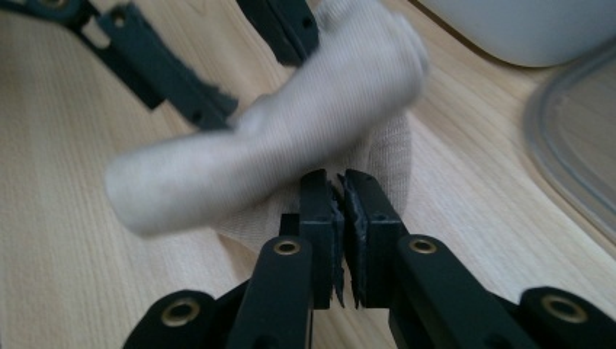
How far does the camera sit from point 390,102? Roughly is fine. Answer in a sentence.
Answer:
I'd estimate 8 cm.
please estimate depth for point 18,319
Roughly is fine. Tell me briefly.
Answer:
11 cm or so.
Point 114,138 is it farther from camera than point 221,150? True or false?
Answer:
true
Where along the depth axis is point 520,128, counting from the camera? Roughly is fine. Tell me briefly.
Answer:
Looks like 13 cm.
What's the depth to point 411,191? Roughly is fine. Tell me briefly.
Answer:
Somewhere near 12 cm.
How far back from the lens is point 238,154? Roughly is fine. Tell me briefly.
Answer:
Somewhere near 8 cm.
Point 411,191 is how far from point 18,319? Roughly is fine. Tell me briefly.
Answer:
Somewhere around 15 cm.
